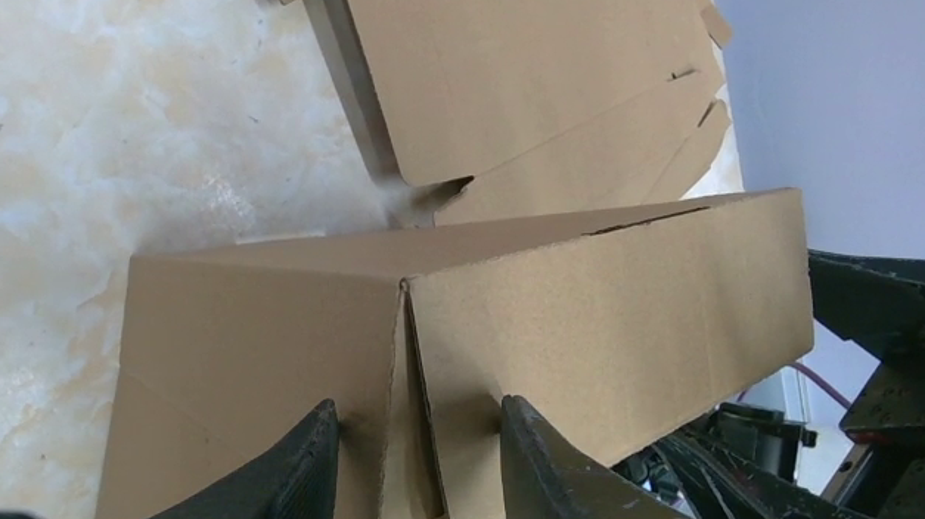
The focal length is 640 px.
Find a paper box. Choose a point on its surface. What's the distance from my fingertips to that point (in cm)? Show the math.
Where the fingertips would meet: pixel (423, 411), depth ≈ 14.9 cm
Paper box: pixel (618, 313), depth ≈ 17.6 cm
Forward = object depth − fingertip depth = 17.6 − 14.9 = 2.7 cm
Right of the fingertips ≈ 5.4 cm
Down from the fingertips ≈ -2.4 cm
Distance = √(forward² + right² + down²) = √(2.7² + 5.4² + (-2.4)²) = 6.5 cm
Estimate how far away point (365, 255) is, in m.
0.195
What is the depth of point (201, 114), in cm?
35.6
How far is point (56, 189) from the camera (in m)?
0.317
